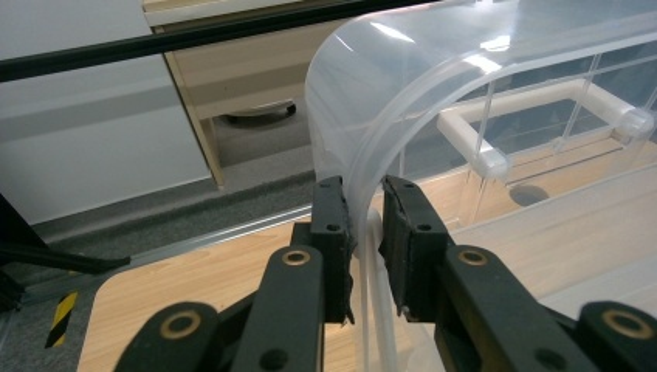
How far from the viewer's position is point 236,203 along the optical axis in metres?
1.38

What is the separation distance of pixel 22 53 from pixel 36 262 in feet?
2.06

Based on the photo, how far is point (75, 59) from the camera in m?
0.77

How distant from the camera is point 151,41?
807 millimetres

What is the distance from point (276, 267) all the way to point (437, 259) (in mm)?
38

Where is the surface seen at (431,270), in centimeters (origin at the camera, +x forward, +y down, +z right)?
(7.9, 2.0, 2.5)

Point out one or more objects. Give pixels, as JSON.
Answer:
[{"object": "clear plastic lid", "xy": [403, 86]}]

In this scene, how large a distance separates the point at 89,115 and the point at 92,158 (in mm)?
172

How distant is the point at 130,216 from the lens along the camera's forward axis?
1.37m

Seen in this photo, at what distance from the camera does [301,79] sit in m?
1.33

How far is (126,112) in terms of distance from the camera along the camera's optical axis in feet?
3.77

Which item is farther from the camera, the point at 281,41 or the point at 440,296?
the point at 281,41

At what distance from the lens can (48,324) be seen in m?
1.02

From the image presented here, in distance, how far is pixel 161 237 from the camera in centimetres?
127.2

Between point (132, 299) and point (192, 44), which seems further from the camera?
point (192, 44)

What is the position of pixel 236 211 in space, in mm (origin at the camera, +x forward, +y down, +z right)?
(1352, 108, -367)

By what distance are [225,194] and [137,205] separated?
0.35 meters

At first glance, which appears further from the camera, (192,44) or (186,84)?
(186,84)
